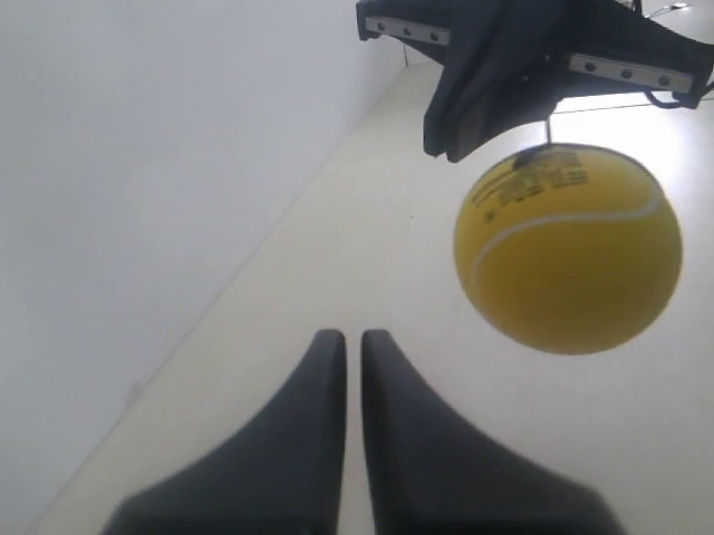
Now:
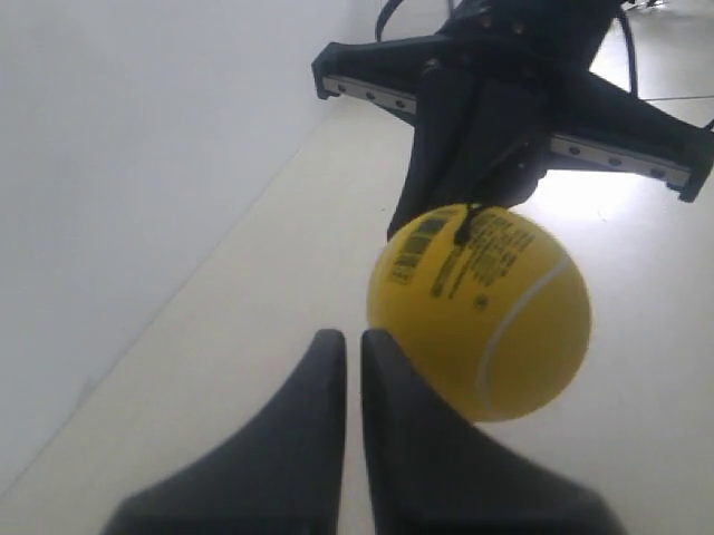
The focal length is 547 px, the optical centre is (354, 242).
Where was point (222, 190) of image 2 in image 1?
[255, 204]
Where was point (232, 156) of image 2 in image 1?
[264, 172]
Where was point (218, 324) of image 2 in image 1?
[254, 332]
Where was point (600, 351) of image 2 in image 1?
[630, 350]
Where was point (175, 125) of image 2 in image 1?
[211, 143]
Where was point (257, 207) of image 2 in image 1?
[287, 220]
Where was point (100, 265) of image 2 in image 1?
[145, 276]
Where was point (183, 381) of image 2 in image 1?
[224, 386]
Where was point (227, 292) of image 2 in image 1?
[262, 301]
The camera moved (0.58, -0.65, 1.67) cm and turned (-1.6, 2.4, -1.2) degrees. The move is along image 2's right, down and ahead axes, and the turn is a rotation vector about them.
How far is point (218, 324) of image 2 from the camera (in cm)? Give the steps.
Same point in image 1: (254, 332)
Lens distortion: small
Corrected for the turn = (254, 332) rotated by (1.6, -2.4, 1.2) degrees = (229, 315)
Parallax in x = 229 - 218 = 11 px
Pixels from centre = 229 - 354 = -125 px
Depth = (focal length · move right - pixels from centre · move ahead) / parallax = (547 · 0.58 - (-125) · 1.67) / 11 = (317.26 - (-208.75)) / 11 = 526.01 / 11 = 47.8 cm
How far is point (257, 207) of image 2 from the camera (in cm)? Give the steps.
Same point in image 1: (287, 220)
Lens distortion: small
Corrected for the turn = (287, 220) rotated by (1.6, -2.4, 1.2) degrees = (264, 203)
Parallax in x = 264 - 257 = 7 px, too small to triangulate
Depth ≈ 63.5 cm
